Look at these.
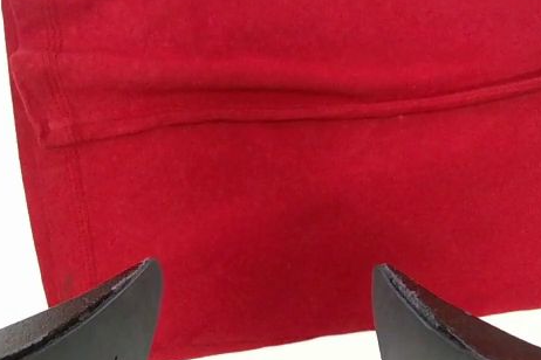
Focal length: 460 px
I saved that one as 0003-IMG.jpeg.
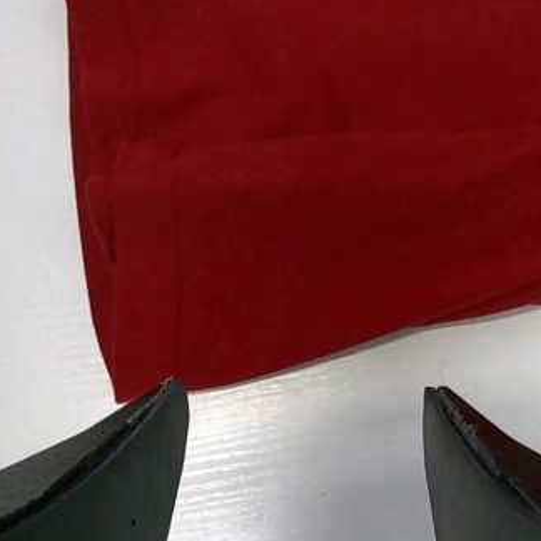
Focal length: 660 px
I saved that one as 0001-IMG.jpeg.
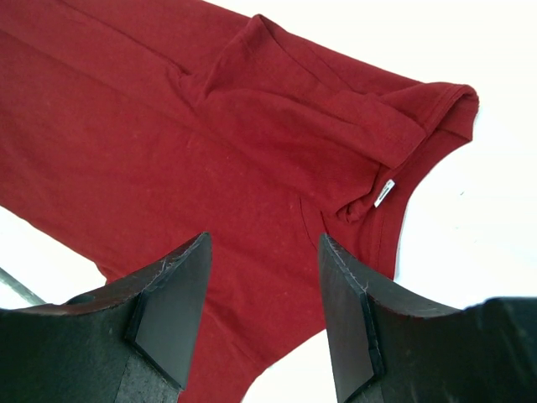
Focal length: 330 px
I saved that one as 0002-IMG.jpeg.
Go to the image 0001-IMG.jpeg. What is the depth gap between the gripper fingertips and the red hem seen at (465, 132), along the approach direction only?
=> 6.5 in
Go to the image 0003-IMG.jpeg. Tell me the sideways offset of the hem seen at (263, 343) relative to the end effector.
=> Left: 0.3 in
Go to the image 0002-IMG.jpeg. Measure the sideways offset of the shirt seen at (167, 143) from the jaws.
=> Left: 4.3 in
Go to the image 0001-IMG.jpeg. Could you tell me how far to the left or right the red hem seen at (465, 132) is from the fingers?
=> Right: 2.5 in
